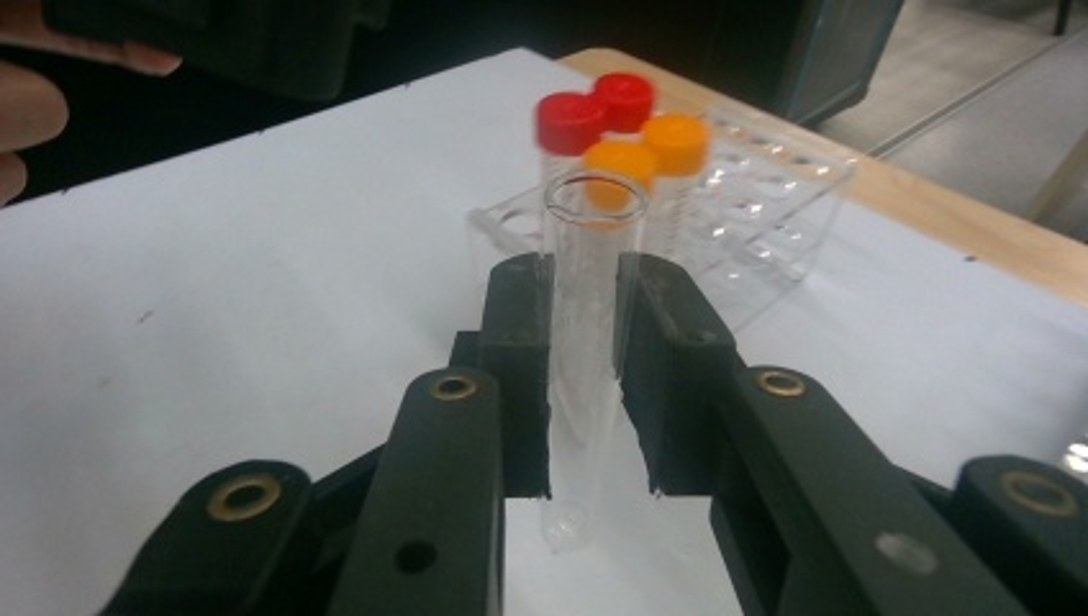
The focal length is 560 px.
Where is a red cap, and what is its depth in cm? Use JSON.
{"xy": [568, 109], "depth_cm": 16.3}
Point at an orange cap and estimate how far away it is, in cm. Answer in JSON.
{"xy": [673, 132], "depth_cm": 16.6}
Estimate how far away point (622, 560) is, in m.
0.20
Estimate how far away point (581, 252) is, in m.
0.08
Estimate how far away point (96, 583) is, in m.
0.19
